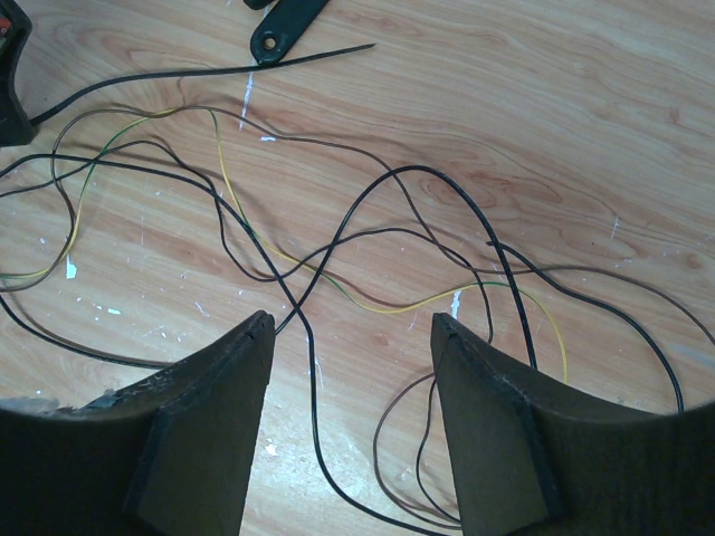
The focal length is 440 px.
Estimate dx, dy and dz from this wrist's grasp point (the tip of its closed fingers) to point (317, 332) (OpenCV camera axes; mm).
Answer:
(-16, 22, 120)

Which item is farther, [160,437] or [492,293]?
[492,293]

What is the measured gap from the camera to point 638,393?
0.812ft

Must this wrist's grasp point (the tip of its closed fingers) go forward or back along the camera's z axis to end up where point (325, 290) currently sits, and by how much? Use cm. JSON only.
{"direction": "forward", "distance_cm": 11.9}

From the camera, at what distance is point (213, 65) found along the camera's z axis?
27.6 cm

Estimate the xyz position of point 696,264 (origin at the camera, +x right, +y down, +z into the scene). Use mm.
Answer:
(194, -1, 244)

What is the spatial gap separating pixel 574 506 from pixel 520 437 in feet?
0.044

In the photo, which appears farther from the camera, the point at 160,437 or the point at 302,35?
the point at 302,35

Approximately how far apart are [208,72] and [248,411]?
0.238m

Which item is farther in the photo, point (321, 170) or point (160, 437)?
point (321, 170)

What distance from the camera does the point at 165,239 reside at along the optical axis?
11.05 inches

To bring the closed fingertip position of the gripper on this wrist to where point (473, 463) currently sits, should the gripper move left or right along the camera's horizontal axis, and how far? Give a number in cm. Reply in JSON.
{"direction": "right", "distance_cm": 3.4}

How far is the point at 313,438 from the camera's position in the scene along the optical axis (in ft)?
0.886

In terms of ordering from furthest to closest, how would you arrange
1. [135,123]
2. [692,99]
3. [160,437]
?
[135,123] → [692,99] → [160,437]

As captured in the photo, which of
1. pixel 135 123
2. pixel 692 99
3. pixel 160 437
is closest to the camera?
pixel 160 437

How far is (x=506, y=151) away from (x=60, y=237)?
0.293 meters

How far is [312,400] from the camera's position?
0.881 feet

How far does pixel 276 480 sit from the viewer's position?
273mm

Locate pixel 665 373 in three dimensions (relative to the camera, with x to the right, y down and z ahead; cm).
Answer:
(17.8, 6.2, 24.6)

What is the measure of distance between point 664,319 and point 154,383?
27.0cm

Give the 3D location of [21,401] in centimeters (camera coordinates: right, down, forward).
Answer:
(-22.8, 9.3, 29.4)

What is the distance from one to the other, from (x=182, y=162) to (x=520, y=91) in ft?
0.698

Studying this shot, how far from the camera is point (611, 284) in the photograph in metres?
0.249

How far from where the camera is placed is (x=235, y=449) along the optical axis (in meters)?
0.104

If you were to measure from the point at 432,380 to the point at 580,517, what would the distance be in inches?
8.16

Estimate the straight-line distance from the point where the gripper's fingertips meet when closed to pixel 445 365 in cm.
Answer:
4.0

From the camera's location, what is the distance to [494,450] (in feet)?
0.274
